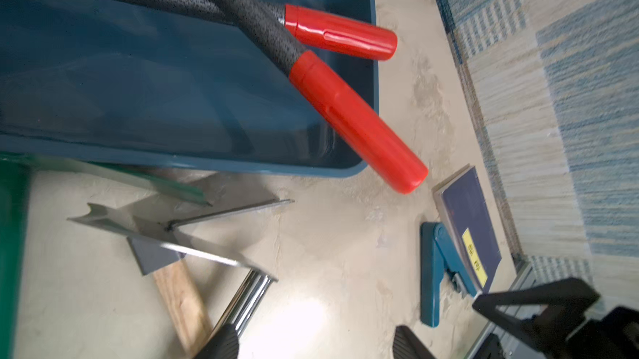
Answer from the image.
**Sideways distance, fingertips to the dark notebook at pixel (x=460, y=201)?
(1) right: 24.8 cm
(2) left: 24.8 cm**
1

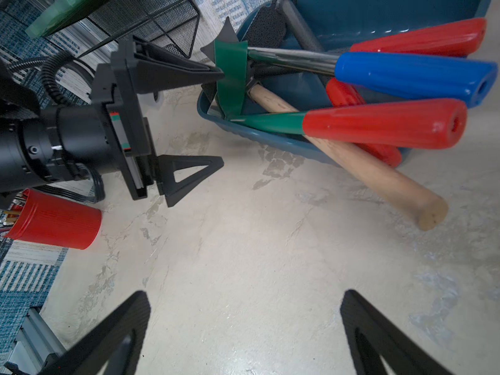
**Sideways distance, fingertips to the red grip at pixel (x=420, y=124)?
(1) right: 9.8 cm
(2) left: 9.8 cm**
1

